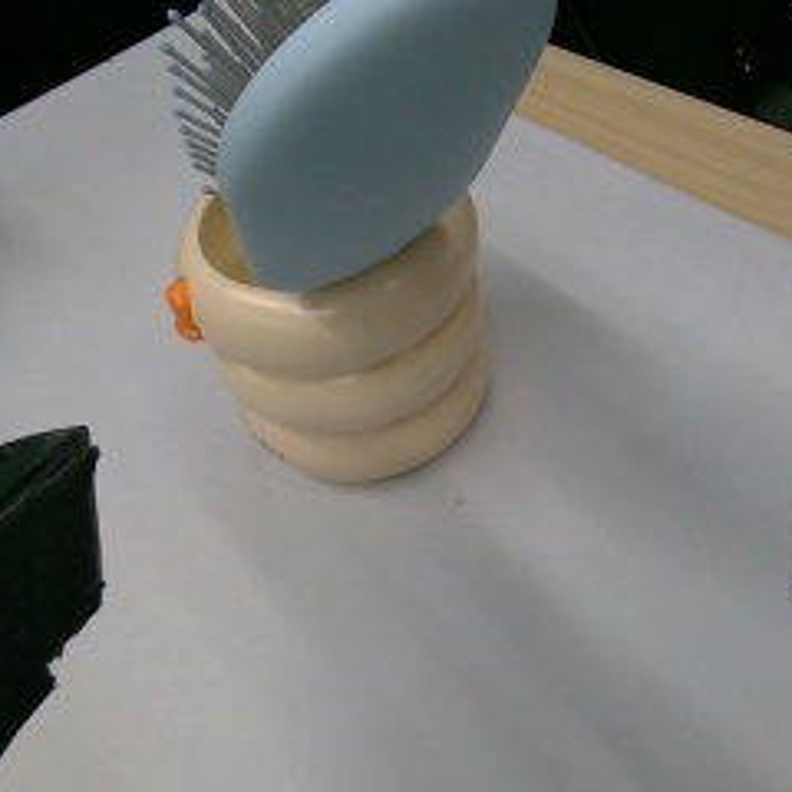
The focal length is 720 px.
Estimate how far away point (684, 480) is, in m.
0.258
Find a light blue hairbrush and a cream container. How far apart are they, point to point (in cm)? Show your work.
Light blue hairbrush: at (348, 94), depth ≈ 12.7 cm
Cream container: at (348, 358), depth ≈ 21.9 cm
Offset in the image plane ≈ 4.2 cm
Depth offset = 21.9 − 12.7 = 9.2 cm
Distance = √(offset in the image plane² + depth offset²) = √(4.2² + 9.2²) = 10.1 cm
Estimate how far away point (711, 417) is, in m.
0.271
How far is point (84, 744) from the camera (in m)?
0.240
